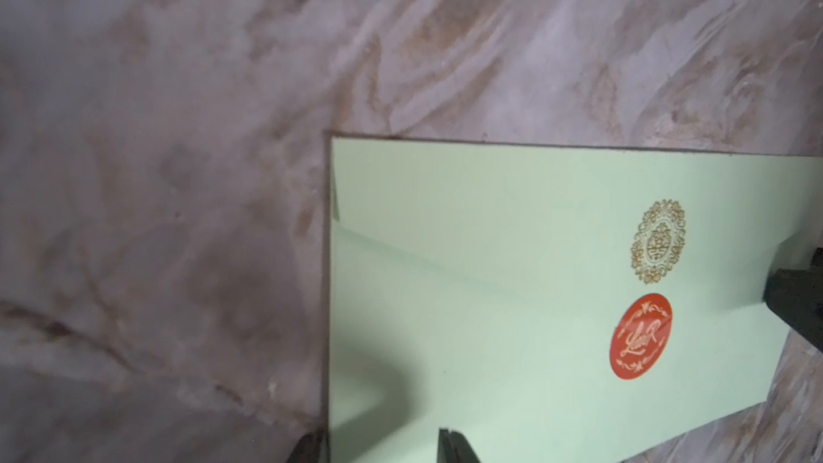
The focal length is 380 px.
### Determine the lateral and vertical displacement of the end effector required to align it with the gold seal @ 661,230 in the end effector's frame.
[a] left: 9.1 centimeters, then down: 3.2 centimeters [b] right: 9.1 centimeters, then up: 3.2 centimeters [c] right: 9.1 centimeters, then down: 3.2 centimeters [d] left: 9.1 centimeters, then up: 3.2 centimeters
[b]

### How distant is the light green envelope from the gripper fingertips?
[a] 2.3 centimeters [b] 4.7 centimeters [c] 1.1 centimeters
[b]

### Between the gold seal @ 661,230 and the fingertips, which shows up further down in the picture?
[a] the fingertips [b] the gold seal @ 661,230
[a]

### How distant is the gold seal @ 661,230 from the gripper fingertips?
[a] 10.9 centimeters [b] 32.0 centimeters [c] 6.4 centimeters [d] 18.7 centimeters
[a]

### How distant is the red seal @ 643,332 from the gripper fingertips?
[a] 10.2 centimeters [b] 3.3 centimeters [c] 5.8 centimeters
[a]

